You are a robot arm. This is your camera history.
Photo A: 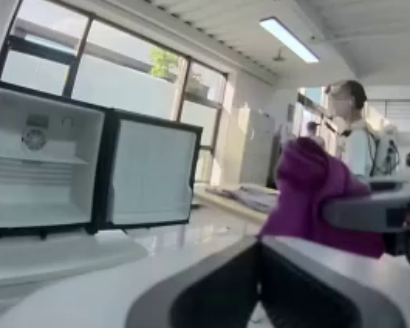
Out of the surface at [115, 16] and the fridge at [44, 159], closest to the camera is the fridge at [44, 159].
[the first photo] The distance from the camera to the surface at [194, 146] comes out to 97 centimetres.
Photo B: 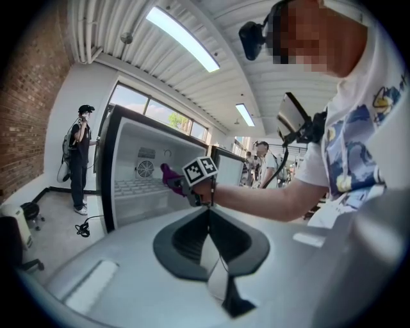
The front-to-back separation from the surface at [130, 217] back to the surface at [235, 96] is 171 centimetres.
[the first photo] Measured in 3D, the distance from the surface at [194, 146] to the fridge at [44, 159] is 55 centimetres.
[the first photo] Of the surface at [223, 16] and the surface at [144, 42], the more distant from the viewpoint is the surface at [144, 42].
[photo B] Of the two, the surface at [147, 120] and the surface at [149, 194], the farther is the surface at [149, 194].
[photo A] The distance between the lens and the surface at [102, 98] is 299 centimetres.
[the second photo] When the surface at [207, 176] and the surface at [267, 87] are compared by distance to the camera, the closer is the surface at [207, 176].
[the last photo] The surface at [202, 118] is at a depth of 332 centimetres.
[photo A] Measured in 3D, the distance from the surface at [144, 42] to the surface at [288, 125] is 300 centimetres.
